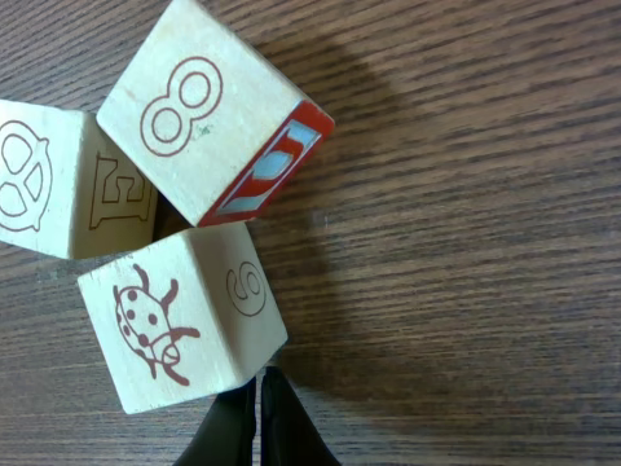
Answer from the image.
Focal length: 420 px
Query: How wide should I open the fingers to get around the ladybug cube @ (188, 324)?
Result: ~38 millimeters.
